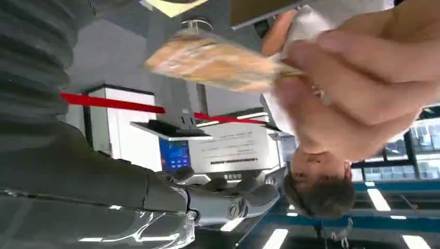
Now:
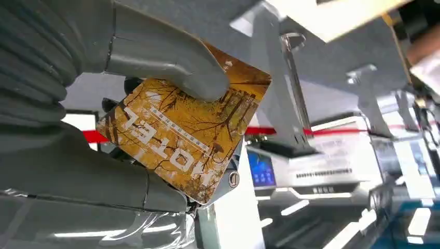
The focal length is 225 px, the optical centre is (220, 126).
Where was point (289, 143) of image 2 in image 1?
[177, 124]
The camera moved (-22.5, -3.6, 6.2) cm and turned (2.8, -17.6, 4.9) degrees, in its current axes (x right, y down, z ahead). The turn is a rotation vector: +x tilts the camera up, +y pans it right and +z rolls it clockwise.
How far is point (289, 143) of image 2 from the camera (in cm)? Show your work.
In image 1: (177, 124)
Lens distortion: small
With the camera's turn undone = (177, 124) rotated by (-2.8, 17.6, -4.9) degrees = (247, 136)
Disparity in x = 247 − 289 = -42 px
Pixels from centre = 247 − 220 = 27 px
Depth = (focal length × move right − pixels from centre × move ahead) / disparity = (225 × (-22.5) − 27 × 6.2) / (-42) = (-5062.5 − 167.4) / (-42) = -5229.9 / (-42) = 124.5 cm
